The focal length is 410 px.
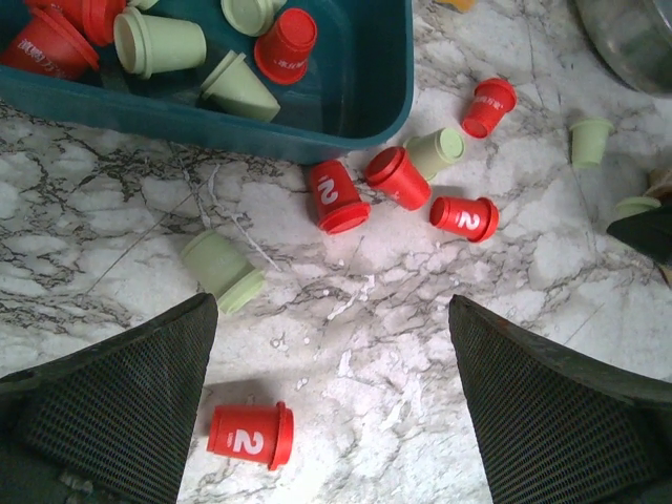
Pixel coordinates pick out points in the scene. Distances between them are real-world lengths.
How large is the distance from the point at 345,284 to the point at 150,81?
178mm

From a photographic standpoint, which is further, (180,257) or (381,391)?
(381,391)

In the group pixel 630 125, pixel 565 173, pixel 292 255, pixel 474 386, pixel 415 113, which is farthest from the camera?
pixel 630 125

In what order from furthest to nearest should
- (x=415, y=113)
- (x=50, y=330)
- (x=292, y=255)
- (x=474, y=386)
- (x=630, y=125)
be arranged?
(x=630, y=125), (x=415, y=113), (x=292, y=255), (x=50, y=330), (x=474, y=386)

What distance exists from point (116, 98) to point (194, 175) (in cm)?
7.8

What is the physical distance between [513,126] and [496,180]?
64mm

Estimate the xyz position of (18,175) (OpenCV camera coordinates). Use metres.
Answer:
(-0.168, -0.041, 0.216)

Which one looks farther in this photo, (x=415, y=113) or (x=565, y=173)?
(x=565, y=173)

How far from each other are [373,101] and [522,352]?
22.6 centimetres

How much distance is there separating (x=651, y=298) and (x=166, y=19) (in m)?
0.511

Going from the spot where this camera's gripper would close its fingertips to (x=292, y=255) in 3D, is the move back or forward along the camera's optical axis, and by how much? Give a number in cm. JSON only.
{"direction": "forward", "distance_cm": 12.3}

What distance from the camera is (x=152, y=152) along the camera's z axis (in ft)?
0.808

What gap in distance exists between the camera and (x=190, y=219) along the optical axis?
24.9 centimetres

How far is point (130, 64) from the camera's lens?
0.743 feet

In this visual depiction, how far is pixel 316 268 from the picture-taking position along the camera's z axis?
0.279m

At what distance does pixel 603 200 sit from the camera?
424mm

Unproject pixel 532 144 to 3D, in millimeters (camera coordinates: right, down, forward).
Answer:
(189, -105, 391)

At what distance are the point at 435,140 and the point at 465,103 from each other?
0.102m

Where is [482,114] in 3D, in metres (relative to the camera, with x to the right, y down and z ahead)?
(0.120, -0.114, 0.336)

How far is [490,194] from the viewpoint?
0.358 metres

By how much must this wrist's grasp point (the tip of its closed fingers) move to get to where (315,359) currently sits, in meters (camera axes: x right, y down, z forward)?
(-0.007, 0.051, 0.118)

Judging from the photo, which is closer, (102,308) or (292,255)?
(102,308)

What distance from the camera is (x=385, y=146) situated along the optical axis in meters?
0.319

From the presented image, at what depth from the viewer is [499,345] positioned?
0.105 metres

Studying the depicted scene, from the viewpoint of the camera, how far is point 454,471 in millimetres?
299

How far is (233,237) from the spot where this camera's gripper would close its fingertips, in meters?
0.126

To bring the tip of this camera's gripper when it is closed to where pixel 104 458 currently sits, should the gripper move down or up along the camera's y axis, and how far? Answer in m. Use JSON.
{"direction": "down", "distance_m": 0.021}
